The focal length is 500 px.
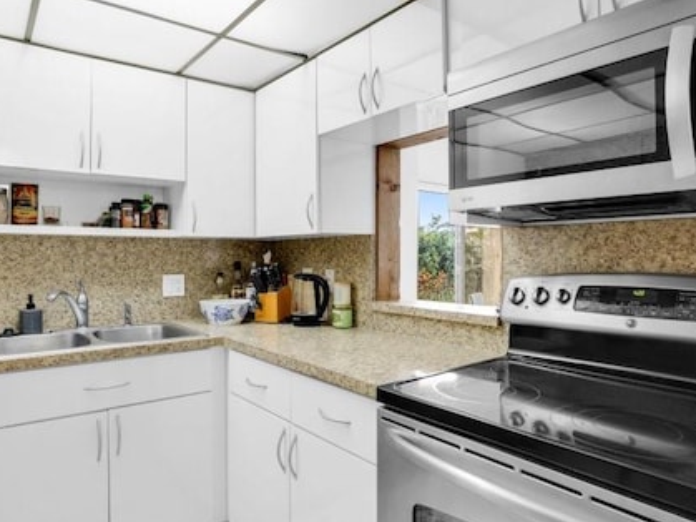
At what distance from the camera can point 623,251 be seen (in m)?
1.47

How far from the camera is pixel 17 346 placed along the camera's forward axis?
204 centimetres

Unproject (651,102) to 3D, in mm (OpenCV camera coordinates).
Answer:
(625, -331, 1073)

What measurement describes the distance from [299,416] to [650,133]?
1.24m

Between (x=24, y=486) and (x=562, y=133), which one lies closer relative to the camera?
(x=562, y=133)

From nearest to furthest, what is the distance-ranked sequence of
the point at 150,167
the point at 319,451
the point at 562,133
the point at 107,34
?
the point at 562,133, the point at 319,451, the point at 107,34, the point at 150,167

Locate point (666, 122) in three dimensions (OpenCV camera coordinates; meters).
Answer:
(0.63, -0.28, 1.03)

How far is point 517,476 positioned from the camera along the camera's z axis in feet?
3.21

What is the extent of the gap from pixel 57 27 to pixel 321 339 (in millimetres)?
1591

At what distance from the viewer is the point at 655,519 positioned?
80 centimetres

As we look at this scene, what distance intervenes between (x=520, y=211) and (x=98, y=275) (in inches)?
76.9

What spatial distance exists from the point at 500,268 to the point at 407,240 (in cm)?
76

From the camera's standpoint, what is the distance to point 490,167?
53.7 inches

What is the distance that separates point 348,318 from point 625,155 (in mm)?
1441

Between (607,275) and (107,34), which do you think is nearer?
(607,275)

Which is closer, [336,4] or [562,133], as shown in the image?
[562,133]

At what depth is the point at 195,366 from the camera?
6.60 ft

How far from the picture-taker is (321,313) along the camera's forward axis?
7.93 feet

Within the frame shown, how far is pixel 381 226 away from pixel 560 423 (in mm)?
1398

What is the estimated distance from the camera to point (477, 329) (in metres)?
1.80

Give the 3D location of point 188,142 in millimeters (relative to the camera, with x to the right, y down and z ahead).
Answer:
(-780, -579, 2345)

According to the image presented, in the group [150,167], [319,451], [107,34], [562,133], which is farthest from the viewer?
[150,167]

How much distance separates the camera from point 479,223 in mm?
1632
